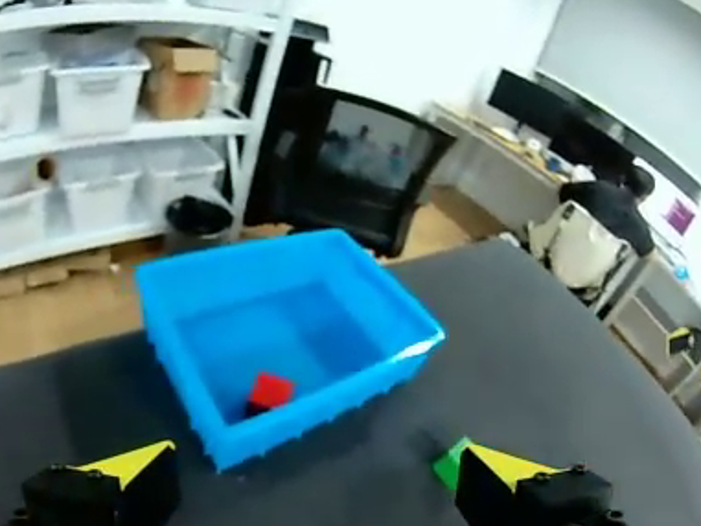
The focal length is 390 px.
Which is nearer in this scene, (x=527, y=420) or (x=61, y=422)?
(x=61, y=422)

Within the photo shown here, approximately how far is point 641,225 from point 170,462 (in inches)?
88.51

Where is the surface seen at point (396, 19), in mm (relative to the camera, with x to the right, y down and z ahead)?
(312, -1525, 2068)

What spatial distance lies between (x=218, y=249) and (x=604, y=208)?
1.975 metres

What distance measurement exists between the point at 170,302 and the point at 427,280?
0.362 m

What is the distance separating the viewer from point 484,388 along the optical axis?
1.350 feet

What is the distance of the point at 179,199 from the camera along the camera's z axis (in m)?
1.346

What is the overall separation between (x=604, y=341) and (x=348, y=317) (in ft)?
1.788

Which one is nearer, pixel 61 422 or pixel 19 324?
pixel 61 422

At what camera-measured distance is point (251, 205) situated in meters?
1.645

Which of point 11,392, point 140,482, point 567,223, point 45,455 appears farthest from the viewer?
point 567,223

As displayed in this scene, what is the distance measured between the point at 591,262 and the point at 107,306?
216.3 cm

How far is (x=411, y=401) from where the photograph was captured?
0.360 meters

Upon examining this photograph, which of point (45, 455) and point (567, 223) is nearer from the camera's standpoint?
point (45, 455)

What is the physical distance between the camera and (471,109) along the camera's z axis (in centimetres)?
303.6

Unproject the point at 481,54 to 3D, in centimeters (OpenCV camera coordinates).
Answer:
(105.5, -167.7, 265.4)

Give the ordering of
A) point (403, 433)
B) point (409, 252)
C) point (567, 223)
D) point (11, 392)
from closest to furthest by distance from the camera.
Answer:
1. point (11, 392)
2. point (403, 433)
3. point (567, 223)
4. point (409, 252)

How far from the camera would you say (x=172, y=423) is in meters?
0.257

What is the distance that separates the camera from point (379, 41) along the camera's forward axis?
2.122 m

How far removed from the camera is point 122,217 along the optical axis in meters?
1.256

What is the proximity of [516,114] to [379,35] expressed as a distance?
1385 mm

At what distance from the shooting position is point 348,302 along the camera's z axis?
1.396 ft

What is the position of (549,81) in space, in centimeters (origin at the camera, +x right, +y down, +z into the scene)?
(188.4, -174.5, 303.9)
